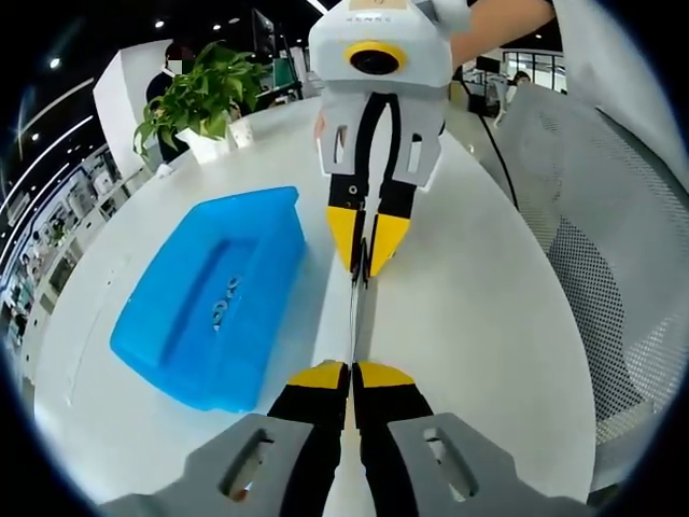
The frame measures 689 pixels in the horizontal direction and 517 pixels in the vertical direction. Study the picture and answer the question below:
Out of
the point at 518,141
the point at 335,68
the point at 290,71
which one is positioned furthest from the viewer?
the point at 290,71

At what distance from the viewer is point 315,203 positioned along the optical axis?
0.826 ft

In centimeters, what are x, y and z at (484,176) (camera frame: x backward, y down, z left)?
(-25.5, -11.4, -18.8)

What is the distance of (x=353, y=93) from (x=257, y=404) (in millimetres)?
201

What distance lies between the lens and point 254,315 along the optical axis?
0.396ft

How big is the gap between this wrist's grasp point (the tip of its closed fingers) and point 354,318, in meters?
0.036

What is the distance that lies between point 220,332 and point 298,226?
0.118 metres

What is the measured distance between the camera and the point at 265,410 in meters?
0.107

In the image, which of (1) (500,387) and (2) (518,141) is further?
(2) (518,141)

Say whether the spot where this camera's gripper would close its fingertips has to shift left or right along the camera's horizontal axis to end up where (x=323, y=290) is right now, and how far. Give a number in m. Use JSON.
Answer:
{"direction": "left", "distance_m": 0.021}

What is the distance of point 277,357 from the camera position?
0.434 feet

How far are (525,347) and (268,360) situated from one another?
170 millimetres

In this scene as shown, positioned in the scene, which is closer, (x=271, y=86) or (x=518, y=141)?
(x=518, y=141)

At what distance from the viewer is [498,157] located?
24.7 cm

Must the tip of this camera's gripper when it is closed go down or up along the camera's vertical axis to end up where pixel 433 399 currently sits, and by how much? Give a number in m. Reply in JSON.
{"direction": "down", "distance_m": 0.019}

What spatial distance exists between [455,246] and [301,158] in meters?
0.303

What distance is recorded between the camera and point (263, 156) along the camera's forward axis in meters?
0.424

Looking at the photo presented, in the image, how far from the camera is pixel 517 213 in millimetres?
195

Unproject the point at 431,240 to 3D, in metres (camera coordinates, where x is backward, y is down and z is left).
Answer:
(-0.186, -0.016, -0.072)

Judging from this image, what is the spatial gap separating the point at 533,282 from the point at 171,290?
308 mm

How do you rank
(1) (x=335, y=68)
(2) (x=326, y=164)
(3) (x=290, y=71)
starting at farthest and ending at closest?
1. (3) (x=290, y=71)
2. (2) (x=326, y=164)
3. (1) (x=335, y=68)

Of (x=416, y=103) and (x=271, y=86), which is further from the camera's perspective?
(x=271, y=86)

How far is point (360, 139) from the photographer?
0.436ft

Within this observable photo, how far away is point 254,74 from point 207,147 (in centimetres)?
23.8

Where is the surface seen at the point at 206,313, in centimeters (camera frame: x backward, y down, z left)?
(-16.0, 4.6, 11.9)

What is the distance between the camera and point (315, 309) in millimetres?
155

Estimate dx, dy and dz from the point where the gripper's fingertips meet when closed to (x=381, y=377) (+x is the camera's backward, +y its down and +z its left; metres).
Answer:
(0.027, -0.007, -0.011)
